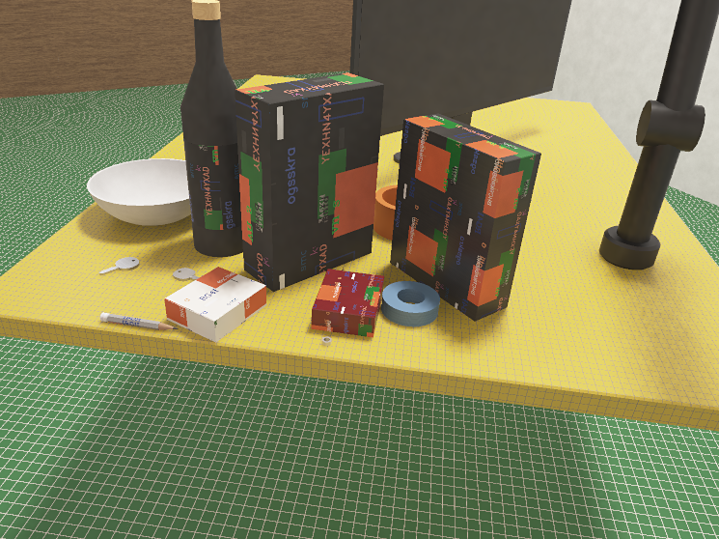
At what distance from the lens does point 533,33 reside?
1.13 m

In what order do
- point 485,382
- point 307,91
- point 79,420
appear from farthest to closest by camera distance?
point 79,420 → point 307,91 → point 485,382

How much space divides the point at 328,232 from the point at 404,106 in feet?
1.09

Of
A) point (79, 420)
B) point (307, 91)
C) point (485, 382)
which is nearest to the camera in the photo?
point (485, 382)

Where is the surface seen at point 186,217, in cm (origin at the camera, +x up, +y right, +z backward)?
(7.5, -25.3, -86.4)

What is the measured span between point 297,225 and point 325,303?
0.344 ft

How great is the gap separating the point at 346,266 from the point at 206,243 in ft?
0.60

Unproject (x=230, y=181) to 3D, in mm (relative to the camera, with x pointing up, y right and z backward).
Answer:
(108, -158, -724)

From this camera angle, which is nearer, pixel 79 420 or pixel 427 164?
pixel 427 164

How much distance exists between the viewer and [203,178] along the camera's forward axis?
716mm

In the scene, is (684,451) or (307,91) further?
(684,451)

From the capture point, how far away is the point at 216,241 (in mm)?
758

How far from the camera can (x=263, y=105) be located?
60.0 cm

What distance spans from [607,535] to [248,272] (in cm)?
94.8

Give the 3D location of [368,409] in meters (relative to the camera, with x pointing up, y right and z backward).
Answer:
(-0.345, 0.021, -1.465)

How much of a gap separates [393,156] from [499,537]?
77.8 centimetres

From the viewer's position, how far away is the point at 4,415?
54.12 inches

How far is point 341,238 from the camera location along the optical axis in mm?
748

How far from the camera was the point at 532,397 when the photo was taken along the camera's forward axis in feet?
1.96

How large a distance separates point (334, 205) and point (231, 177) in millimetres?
131

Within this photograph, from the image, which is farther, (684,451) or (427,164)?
(684,451)

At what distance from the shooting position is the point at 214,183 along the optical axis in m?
0.72

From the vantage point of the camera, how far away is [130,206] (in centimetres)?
76.9
